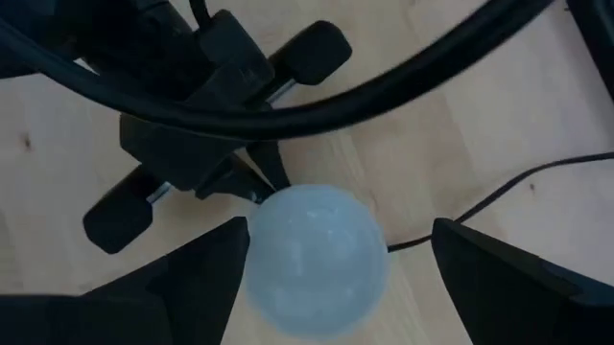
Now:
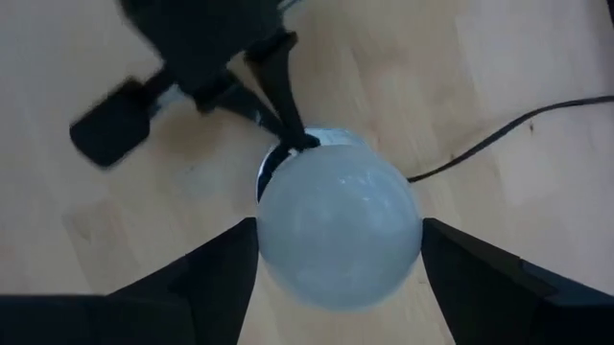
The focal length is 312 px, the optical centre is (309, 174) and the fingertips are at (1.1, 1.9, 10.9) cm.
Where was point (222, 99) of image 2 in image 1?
[217, 184]
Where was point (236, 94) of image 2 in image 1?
[234, 178]
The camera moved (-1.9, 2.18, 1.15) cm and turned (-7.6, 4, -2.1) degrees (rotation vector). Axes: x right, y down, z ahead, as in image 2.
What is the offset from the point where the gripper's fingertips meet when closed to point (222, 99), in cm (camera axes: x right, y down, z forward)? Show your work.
Match in image 1: (217, 184)
Lens distortion: small
With the camera's turn undone = (217, 184) rotated by (7.6, -4, 2.1) degrees = (193, 138)
Shift in y = 138 - 99 = 39 px
Pixels from centre = 138 - 174 = -36 px
Depth = (focal length * move down - pixels from centre * move ahead) / shift = (312 * 2.18 - (-36) * 1.15) / 39 = (680.16 - (-41.4)) / 39 = 721.56 / 39 = 18.5 cm
Right of the camera = (x - centre x) * depth / focal length = (222 - 309) * 18.5 / 312 = -5.2 cm
Down from the camera = (y - centre y) * depth / focal length = (99 - 174) * 18.5 / 312 = -4.4 cm
Offset = (right, down, depth) - fingertips = (-5.2, -4.4, 18.5) - (1.1, 1.9, 10.9) = (-6.3, -6.3, 7.6) cm
Would closing now pinch that exact spot? no
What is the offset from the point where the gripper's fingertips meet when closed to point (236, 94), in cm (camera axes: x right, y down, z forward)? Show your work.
Match in image 1: (234, 178)
Lens distortion: small
With the camera's turn undone = (234, 178) rotated by (7.6, -4, 2.1) degrees = (210, 133)
Shift in y = 133 - 94 = 39 px
Pixels from centre = 133 - 174 = -41 px
Depth = (focal length * move down - pixels from centre * move ahead) / shift = (312 * 2.18 - (-41) * 1.15) / 39 = (680.16 - (-47.15)) / 39 = 727.31 / 39 = 18.6 cm
Right of the camera = (x - centre x) * depth / focal length = (236 - 309) * 18.6 / 312 = -4.4 cm
Down from the camera = (y - centre y) * depth / focal length = (94 - 174) * 18.6 / 312 = -4.8 cm
Offset = (right, down, depth) - fingertips = (-4.4, -4.8, 18.6) - (1.1, 1.9, 10.9) = (-5.5, -6.7, 7.7) cm
Would closing now pinch that exact spot? no
